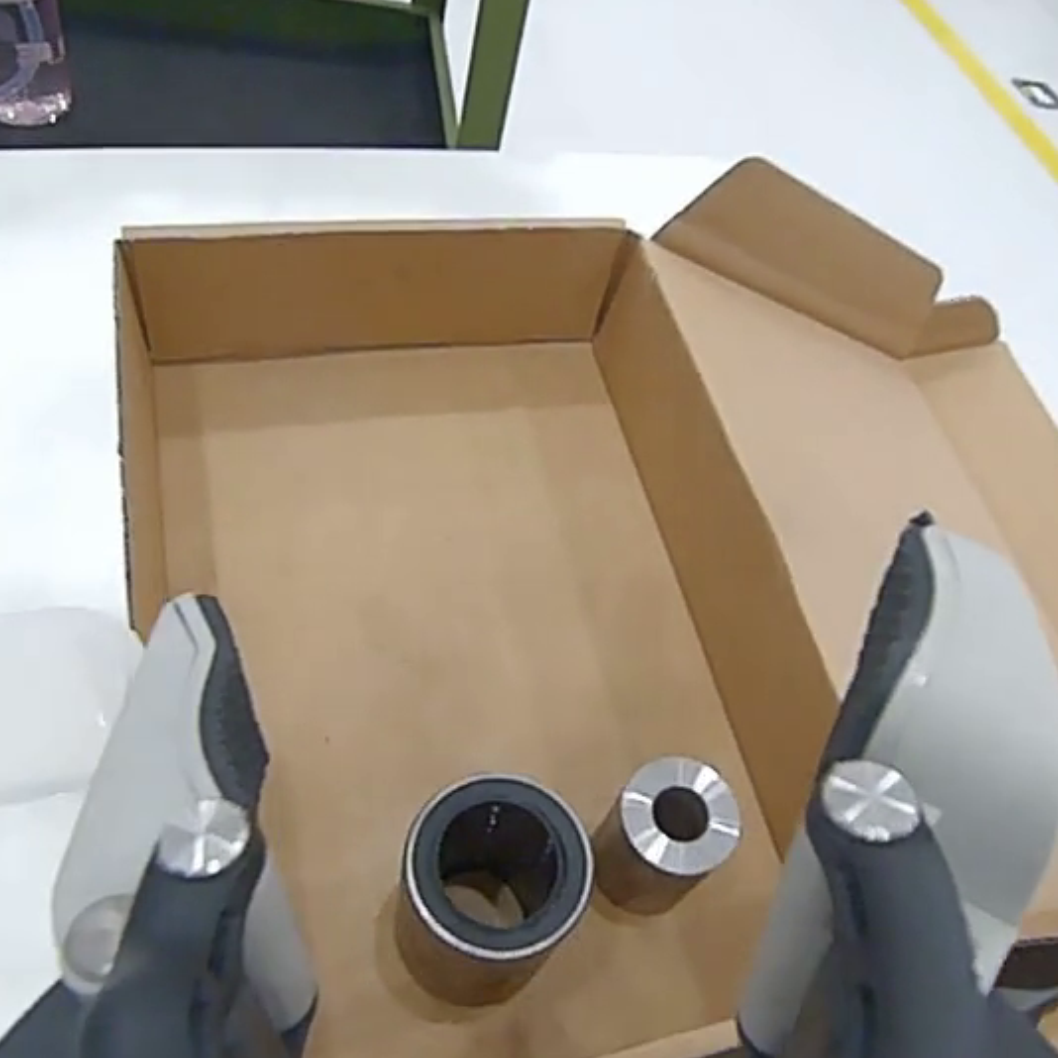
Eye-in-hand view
The breadth of the smaller silver cylinder at column 666, row 833 is about 3.6 centimetres.
Along the camera's viewing axis, the smaller silver cylinder at column 666, row 833 is 30.9 centimetres out.
From where the picture was taken, the black steel-rimmed cylindrical bearing at column 492, row 862 is about 29.2 centimetres away.
